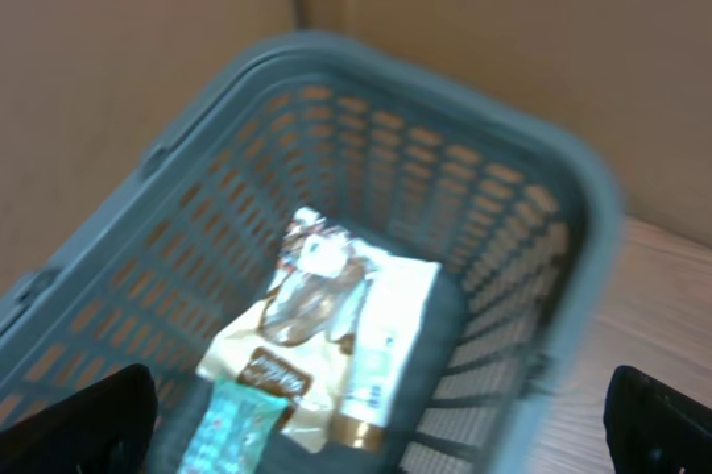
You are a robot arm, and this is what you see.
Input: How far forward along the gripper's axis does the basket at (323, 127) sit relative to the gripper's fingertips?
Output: 34.4 cm
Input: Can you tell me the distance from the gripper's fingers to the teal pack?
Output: 39.3 cm
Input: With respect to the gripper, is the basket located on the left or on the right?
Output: Left
